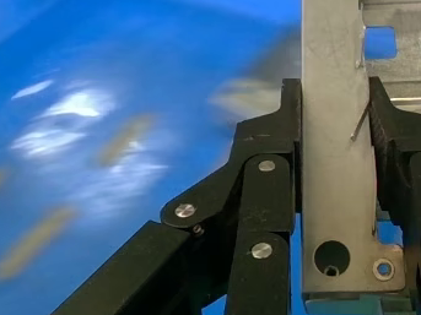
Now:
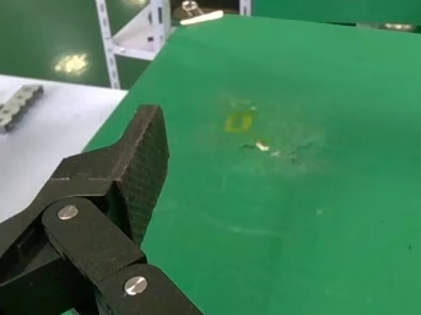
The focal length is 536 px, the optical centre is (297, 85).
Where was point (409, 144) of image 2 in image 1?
out of view
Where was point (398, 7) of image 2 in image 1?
out of view
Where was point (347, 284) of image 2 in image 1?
out of view
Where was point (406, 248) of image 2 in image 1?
out of view
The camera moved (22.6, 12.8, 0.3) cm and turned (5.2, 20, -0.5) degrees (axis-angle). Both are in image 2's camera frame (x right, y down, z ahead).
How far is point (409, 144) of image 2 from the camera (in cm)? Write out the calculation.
Match in image 1: out of view, so can't triangulate
Depth by eye ≈ 63.8 cm
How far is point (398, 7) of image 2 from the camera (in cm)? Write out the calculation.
Match in image 1: out of view, so can't triangulate
Depth by eye ≈ 139.0 cm
